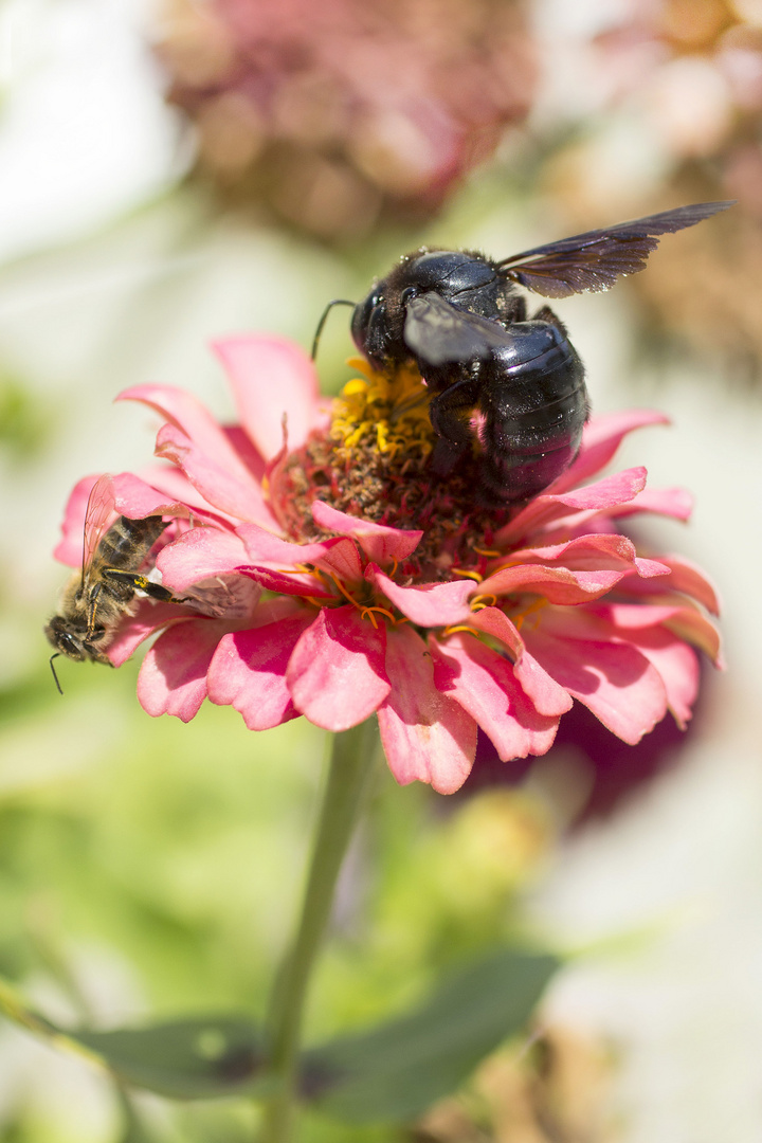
<question>Is the green leaf near (x=429, y=1041) set back farther from the camera than the surface at (x=530, y=399)?</question>
<answer>yes</answer>
<question>Find the distance between the pink zinnia flower near (x=394, y=574) and the camera. (Unit: cm) Number only.</question>
<answer>10.6</answer>
<question>Estimate the extra distance from the camera to the surface at (x=250, y=369) compared with the surface at (x=544, y=403). (Unit: cm) Number only.</question>
<answer>2.2</answer>
<question>Depth of the honey bee near (x=104, y=581) from the viewer? (Unit: cm) Number only.</question>
<answer>10.8</answer>
<question>the camera and the surface at (x=255, y=690) less than 6.7 centimeters apart?</question>
<answer>no</answer>
<question>The pink zinnia flower near (x=394, y=574) and the green leaf near (x=429, y=1041): distance? (Unit: cm) Number only.</question>
<answer>5.3</answer>
<question>Any idea how far the surface at (x=250, y=369) is from the honey bee near (x=104, y=581)? (Unit: cm) Number only.</question>
<answer>2.6</answer>
